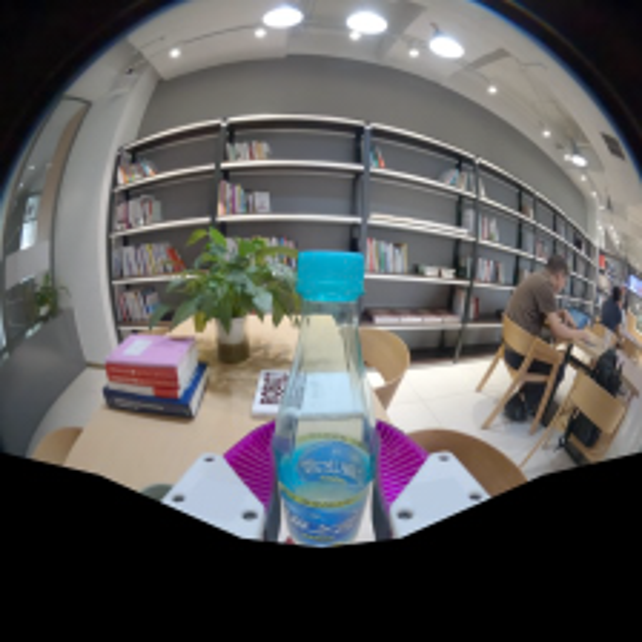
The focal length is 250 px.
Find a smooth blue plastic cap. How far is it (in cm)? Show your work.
Pixel: (331, 279)
Edges: (331, 253), (331, 302)
Span in the image = 302 - 253 = 49 px
Actual span ~ 2.1 cm
Depth = focal length * actual span / span in the image = 250 * 2.1 / 49 = 10.7 cm
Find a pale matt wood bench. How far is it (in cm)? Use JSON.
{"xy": [173, 431], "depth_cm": 38.0}
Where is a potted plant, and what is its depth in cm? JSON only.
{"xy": [230, 279], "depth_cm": 50.2}
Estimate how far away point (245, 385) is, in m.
0.564
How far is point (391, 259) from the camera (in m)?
1.945
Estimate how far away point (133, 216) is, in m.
1.493
